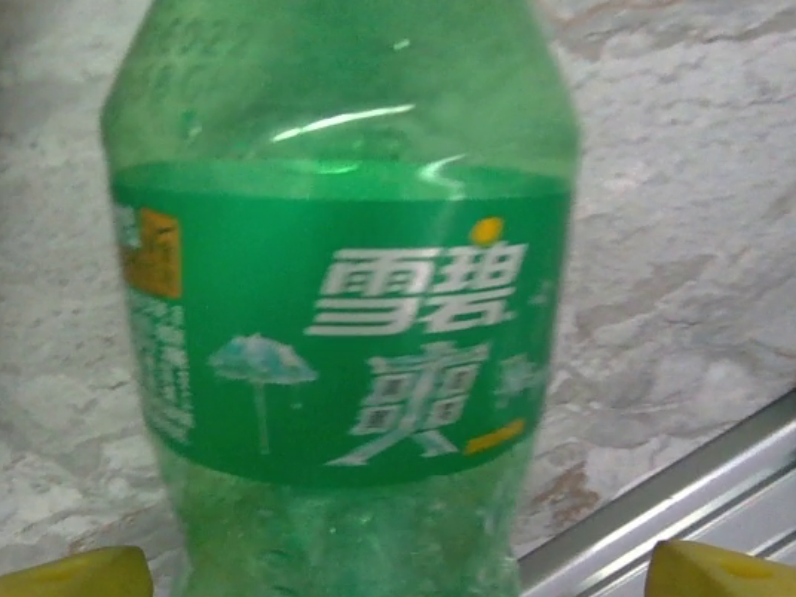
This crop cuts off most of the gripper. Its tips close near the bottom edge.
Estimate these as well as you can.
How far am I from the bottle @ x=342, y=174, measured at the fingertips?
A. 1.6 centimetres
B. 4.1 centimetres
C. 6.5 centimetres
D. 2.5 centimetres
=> C.
